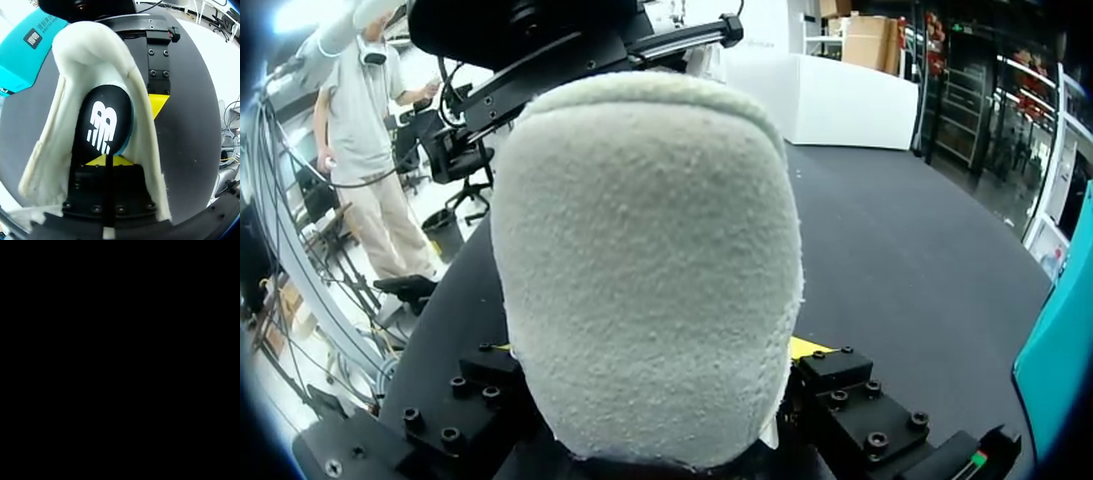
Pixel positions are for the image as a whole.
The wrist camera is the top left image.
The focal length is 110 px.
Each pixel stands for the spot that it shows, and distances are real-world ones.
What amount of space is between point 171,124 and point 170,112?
0.057 feet

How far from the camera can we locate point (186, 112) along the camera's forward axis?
0.13 meters

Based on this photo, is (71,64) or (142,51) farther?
(142,51)

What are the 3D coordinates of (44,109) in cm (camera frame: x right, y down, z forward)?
(-15.0, -2.1, 17.2)

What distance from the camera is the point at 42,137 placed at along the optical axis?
6.3 cm

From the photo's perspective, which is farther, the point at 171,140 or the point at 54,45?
the point at 171,140

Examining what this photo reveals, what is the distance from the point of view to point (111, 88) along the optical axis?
0.10 metres

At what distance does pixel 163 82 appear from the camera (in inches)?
3.34

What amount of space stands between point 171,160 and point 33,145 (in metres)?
0.25

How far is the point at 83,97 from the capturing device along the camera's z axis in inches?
3.92

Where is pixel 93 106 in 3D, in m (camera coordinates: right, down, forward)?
(-0.026, -0.014, 0.102)

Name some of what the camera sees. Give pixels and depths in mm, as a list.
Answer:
- black insole (103, 120): 102 mm

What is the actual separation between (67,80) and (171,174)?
0.525 ft

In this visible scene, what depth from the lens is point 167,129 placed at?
0.13 metres

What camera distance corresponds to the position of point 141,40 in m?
0.17

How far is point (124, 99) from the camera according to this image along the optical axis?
0.10 metres

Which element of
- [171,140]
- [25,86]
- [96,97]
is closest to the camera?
[96,97]

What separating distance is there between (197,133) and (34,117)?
30.3 centimetres
